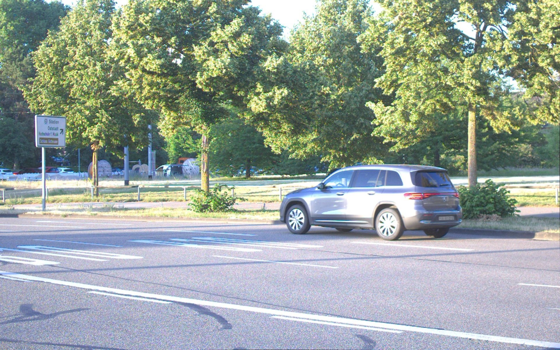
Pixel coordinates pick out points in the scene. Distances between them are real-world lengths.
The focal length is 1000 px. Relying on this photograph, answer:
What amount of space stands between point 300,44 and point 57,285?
2756 cm

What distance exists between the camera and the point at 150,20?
102ft

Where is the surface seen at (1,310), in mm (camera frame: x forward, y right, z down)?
(10467, -2899, 1449)

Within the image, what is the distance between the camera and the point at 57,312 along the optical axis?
1048cm

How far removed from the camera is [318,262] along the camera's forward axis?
16437 millimetres

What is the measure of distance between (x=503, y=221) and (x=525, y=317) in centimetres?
1579

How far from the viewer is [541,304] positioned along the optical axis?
11531mm

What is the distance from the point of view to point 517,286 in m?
13.1

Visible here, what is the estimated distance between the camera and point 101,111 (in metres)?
44.9

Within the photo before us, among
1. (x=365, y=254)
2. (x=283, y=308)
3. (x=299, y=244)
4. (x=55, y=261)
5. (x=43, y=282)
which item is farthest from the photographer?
(x=299, y=244)

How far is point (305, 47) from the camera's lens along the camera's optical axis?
1537 inches

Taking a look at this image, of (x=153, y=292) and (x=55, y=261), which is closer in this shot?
(x=153, y=292)

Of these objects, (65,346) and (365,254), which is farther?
(365,254)

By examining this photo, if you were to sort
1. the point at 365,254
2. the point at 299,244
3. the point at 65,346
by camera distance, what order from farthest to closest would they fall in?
the point at 299,244 > the point at 365,254 > the point at 65,346

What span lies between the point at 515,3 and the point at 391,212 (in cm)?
1050

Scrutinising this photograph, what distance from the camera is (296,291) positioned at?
1247 cm

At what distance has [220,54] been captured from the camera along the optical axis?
1253 inches

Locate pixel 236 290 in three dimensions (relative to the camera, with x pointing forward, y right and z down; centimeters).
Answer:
(1250, -52, 148)

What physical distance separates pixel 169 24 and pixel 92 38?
13.9 metres

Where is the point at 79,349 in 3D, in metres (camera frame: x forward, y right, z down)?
(8.34, -1.66, 1.47)

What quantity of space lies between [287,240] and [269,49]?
12.9 metres

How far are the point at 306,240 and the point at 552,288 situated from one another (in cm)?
908

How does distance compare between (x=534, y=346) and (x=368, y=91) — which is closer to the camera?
(x=534, y=346)
